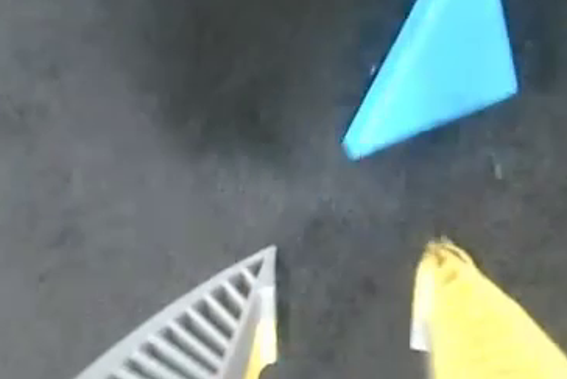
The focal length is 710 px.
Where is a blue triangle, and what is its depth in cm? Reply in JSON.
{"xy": [440, 52], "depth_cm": 13.2}
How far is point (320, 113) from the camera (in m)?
0.136
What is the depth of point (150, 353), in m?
0.099
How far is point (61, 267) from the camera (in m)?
0.139
